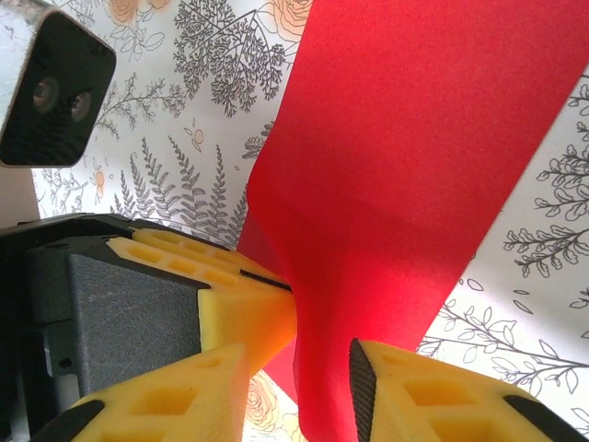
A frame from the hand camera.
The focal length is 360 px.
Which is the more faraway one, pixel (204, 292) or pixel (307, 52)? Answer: Pixel (307, 52) is further away.
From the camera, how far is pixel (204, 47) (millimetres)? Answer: 180mm from the camera.
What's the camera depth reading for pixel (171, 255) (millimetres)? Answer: It's roughly 112mm from the lens.
